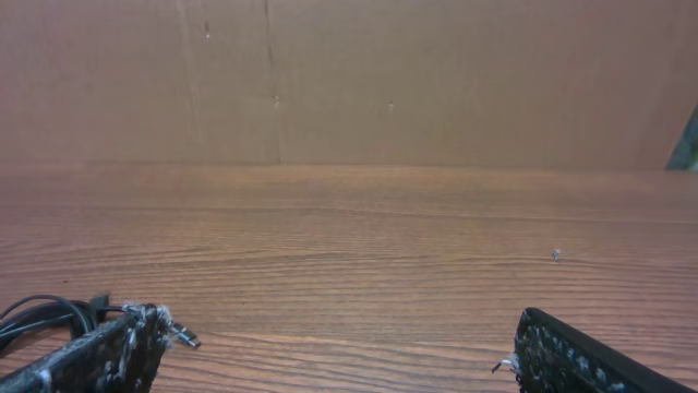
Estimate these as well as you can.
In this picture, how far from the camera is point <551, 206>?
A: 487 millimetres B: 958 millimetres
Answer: A: 487 millimetres
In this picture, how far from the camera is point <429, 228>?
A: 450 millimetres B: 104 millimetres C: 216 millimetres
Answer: A: 450 millimetres
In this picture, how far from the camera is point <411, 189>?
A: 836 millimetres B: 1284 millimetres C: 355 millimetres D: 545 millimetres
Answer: D: 545 millimetres
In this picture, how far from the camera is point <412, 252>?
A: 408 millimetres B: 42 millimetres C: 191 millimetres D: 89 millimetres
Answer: A: 408 millimetres
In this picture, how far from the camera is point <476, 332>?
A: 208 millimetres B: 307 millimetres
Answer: B: 307 millimetres
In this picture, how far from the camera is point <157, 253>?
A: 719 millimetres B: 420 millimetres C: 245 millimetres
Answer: B: 420 millimetres
